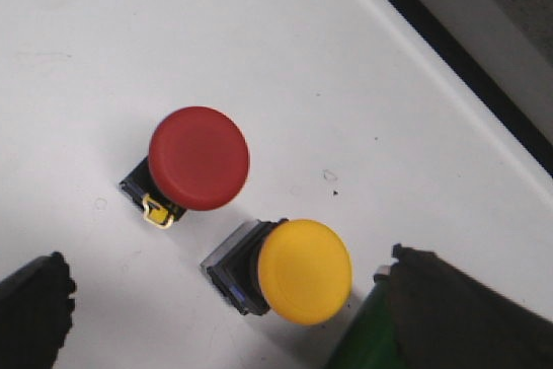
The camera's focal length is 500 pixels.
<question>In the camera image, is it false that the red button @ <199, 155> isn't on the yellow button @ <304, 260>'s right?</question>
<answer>no</answer>
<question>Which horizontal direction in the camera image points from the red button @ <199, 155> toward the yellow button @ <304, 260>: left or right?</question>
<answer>right</answer>
